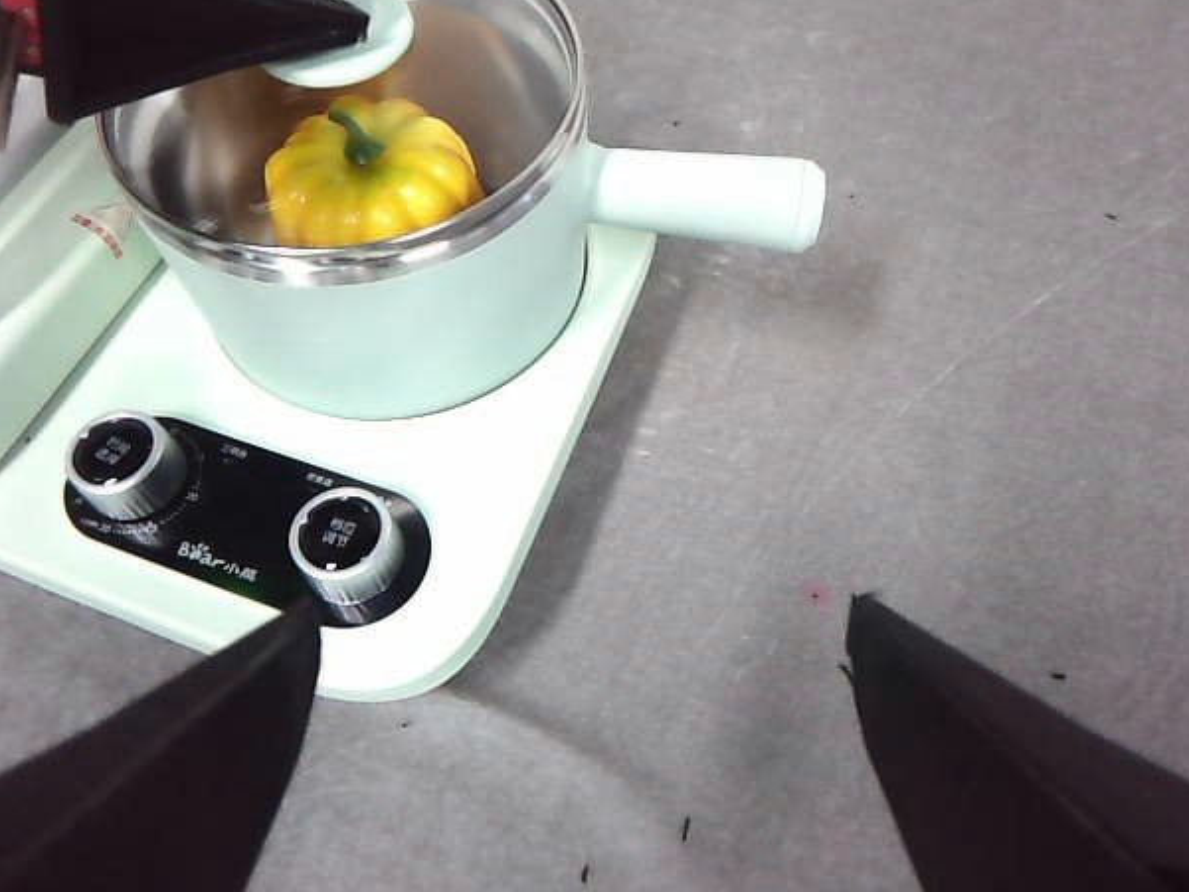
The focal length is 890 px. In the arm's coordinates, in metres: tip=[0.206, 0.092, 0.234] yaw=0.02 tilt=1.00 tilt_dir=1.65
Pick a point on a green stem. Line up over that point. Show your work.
Green stem: pixel (361, 149)
Going straight down, the gripper lands at: (632, 880)
Gap right in the image ≈ -0.089 m
Gap up in the image ≈ 0.219 m
Image right, in the arm's axes = (cos(yaw), sin(yaw)) = (cos(0.02), sin(0.02)) = (1.000, 0.020)
Image up, in the arm's axes = (-sin(yaw), cos(yaw)) = (-0.020, 1.000)
Move = gap right × image right + gap up × image up = -0.089 × (1.000, 0.020) + 0.219 × (-0.020, 1.000) = (-0.093, 0.217) m
Goal = tip + move = (0.206, 0.092) + (-0.093, 0.217) = (0.113, 0.309) m
Distance to move = √((-0.093)² + 0.217²) = 0.236 m
Lined up before moving (within 0.02 m)? 0.236 ≥ 0.02, so no
